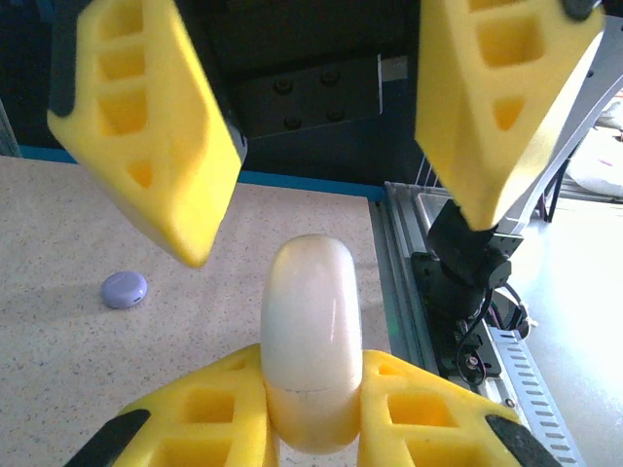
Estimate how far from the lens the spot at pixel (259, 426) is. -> 6.0 cm
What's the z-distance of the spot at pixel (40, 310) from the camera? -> 41.8 cm
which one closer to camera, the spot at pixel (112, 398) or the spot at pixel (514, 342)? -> the spot at pixel (112, 398)
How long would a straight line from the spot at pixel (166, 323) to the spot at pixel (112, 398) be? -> 9.4 cm
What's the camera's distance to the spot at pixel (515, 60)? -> 7.2 cm
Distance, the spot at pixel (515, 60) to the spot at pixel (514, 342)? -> 46.7 cm
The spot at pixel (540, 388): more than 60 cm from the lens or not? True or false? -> false
